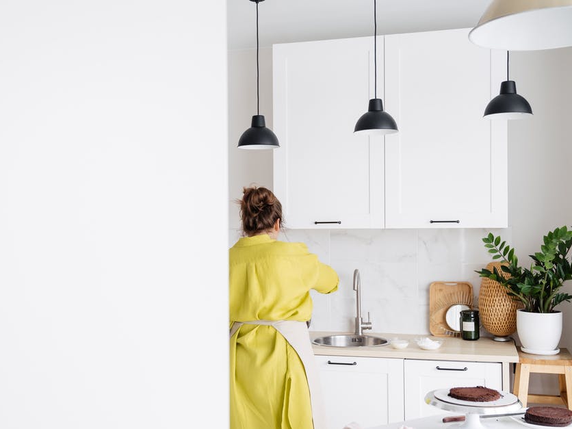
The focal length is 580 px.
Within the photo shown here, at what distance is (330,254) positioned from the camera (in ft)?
10.3

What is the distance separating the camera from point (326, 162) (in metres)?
2.82

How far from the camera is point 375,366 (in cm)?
258

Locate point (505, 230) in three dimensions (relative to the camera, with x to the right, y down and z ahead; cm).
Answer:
(109, 8, 289)

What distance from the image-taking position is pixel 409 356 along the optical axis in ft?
8.38

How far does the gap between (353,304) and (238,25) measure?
5.11ft

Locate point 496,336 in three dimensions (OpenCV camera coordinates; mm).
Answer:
(1014, 587, 2792)

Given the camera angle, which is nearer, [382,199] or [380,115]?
[380,115]

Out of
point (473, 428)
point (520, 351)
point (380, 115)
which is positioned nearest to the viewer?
point (473, 428)

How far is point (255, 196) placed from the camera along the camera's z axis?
217 centimetres

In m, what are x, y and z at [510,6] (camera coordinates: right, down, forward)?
(0.39, -0.36, 1.01)

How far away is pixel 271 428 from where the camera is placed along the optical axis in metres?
2.17

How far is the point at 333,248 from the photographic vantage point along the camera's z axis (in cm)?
313

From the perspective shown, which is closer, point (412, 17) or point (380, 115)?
point (380, 115)

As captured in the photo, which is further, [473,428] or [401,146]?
[401,146]

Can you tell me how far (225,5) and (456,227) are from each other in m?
2.66

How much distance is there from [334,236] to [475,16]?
1.29 meters

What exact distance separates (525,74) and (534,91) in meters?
0.09

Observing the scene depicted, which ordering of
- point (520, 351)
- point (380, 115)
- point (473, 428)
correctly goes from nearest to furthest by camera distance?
point (473, 428) → point (380, 115) → point (520, 351)

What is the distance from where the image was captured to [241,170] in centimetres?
328

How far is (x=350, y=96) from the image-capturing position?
9.17 feet

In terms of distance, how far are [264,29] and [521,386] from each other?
6.80ft

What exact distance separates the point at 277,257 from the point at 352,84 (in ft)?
3.60
